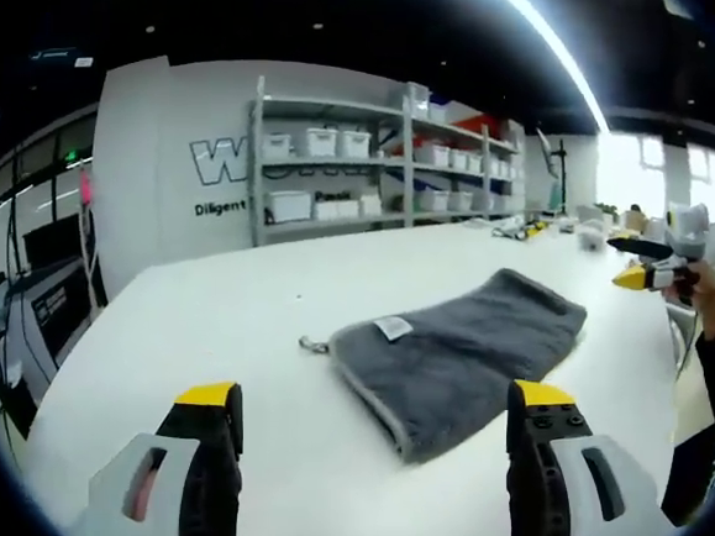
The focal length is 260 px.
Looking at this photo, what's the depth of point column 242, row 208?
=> 2.54 m
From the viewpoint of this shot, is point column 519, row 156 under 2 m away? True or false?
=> false
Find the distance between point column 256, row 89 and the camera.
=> 2.24 m
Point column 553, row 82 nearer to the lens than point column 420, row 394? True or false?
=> false
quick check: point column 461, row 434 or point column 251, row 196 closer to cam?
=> point column 461, row 434
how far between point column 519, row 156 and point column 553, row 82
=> 1.78 m
